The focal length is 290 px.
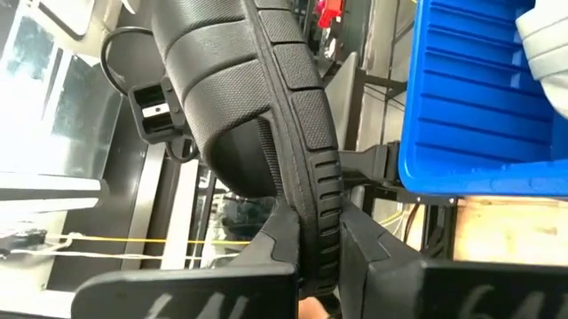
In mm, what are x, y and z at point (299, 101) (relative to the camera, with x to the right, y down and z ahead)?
(3, -19, 96)

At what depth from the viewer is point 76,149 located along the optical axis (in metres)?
2.587

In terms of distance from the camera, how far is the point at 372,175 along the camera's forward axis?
0.529m

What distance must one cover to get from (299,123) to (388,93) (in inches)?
115.82

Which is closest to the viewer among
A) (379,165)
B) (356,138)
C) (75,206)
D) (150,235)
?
(379,165)

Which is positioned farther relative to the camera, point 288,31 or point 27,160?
point 27,160

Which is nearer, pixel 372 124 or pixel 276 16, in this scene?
pixel 276 16

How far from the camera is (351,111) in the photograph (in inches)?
35.72

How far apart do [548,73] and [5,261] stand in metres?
3.539

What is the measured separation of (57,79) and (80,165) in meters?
0.911

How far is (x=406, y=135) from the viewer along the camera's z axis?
363mm

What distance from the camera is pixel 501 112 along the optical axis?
1.224ft

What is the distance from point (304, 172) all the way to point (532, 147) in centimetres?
41.7

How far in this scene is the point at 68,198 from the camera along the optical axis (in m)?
1.801

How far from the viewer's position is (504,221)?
1.421 feet

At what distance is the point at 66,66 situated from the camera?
216.5 centimetres

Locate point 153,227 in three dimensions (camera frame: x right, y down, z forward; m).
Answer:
(-1.564, 0.781, 3.312)

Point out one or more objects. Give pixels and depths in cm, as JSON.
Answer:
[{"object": "light slide", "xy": [542, 32], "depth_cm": 29.8}]
